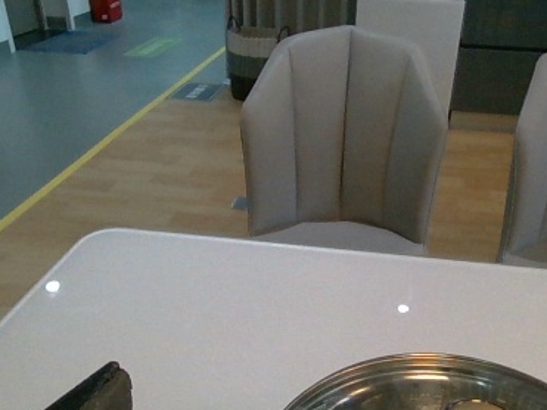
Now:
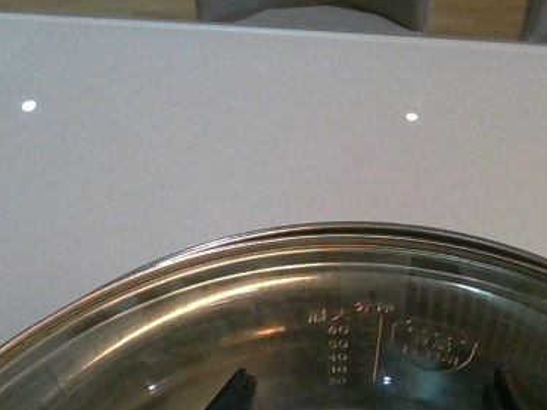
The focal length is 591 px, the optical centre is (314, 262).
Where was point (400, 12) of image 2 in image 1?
[405, 229]
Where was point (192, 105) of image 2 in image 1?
[291, 298]
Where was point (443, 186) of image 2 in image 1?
[456, 353]
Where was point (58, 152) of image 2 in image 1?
[209, 325]
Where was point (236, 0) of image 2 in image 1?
[280, 216]
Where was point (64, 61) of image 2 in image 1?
[201, 266]
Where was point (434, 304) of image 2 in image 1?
[469, 391]
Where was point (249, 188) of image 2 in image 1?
[336, 351]
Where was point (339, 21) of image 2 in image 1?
[359, 234]
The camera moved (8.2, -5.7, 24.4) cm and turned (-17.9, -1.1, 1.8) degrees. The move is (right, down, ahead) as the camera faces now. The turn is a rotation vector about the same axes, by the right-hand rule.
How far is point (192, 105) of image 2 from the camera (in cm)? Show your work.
Match in image 1: (291, 298)
Lens distortion: small
Corrected for the turn = (291, 298) rotated by (17.9, 1.1, -1.8) degrees = (300, 111)
Shift in x = 300 − 192 = 108 px
Pixels from centre = 300 − 314 = -14 px
Depth = (focal length × move right − pixels from centre × move ahead) / shift = (591 × 8.2 − (-14) × 24.4) / 108 = (4846.2 − (-341.6)) / 108 = 5187.8 / 108 = 48.0 cm
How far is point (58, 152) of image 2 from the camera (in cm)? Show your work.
Match in image 1: (209, 325)
Lens distortion: small
Corrected for the turn = (209, 325) rotated by (17.9, 1.1, -1.8) degrees = (218, 142)
Shift in x = 218 − 58 = 160 px
Pixels from centre = 218 − 314 = -96 px
Depth = (focal length × move right − pixels from centre × move ahead) / shift = (591 × 8.2 − (-96) × 24.4) / 160 = (4846.2 − (-2342.4)) / 160 = 7188.6 / 160 = 44.9 cm
